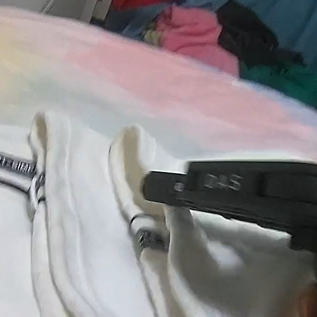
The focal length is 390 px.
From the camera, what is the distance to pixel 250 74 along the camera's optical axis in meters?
1.372

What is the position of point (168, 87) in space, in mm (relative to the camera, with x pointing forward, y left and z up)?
(513, -12, 95)

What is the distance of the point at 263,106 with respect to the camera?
1.919ft

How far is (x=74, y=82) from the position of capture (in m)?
0.417

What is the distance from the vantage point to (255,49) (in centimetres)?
143.9

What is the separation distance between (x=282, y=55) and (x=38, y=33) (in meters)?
1.182

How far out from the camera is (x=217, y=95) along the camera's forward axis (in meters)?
0.554

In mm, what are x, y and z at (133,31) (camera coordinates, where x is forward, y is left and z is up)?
(1523, 110, 519)

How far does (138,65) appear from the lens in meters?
0.533

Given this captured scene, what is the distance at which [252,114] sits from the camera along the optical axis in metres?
0.536

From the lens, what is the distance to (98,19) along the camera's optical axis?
136.5 cm

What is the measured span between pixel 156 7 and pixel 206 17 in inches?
8.16

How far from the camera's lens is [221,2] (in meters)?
1.677

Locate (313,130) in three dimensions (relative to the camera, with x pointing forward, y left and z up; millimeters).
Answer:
(581, -240, 51)

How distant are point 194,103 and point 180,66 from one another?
0.419 feet
